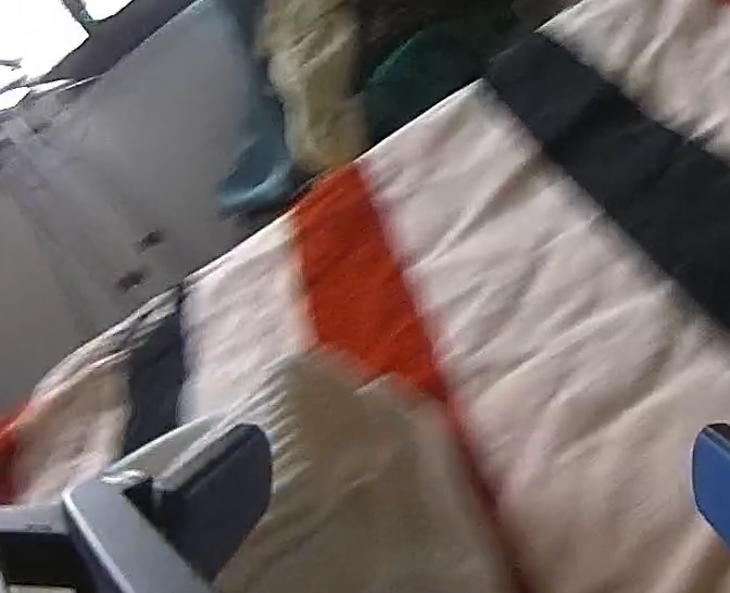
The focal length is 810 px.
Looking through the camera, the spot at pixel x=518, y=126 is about 0.613m away.
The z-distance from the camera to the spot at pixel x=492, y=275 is 0.497m.
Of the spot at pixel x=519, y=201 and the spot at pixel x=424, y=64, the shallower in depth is the spot at pixel x=519, y=201.
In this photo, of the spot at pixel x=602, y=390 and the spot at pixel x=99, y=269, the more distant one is the spot at pixel x=99, y=269.
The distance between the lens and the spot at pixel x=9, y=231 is 1.821m.
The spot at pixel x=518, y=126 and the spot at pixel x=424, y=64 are 0.718m apart.
